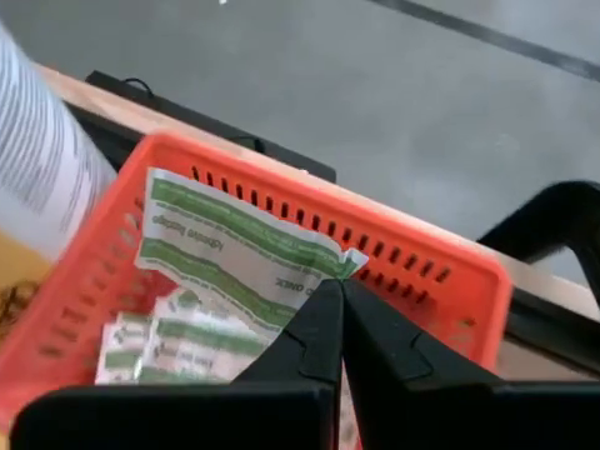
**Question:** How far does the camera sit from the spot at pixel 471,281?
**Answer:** 155 mm.

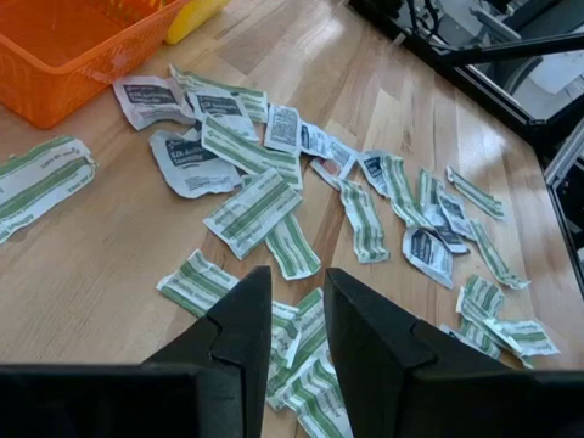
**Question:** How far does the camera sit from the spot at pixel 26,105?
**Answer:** 201 mm.

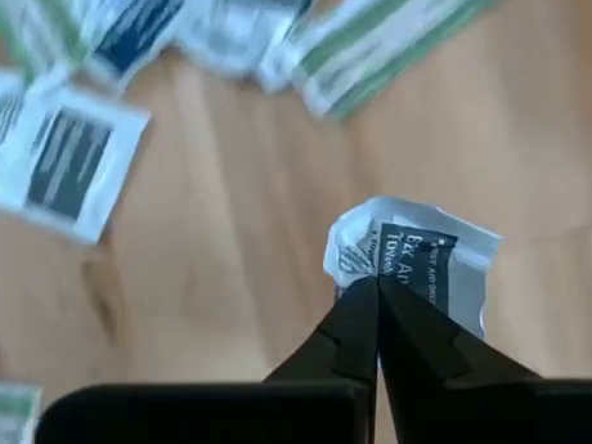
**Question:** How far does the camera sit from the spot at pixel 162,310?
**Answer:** 153 mm.

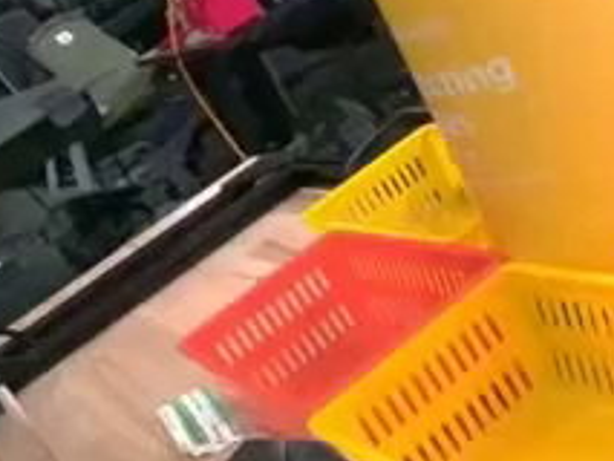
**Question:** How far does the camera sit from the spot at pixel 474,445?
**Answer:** 385 mm.

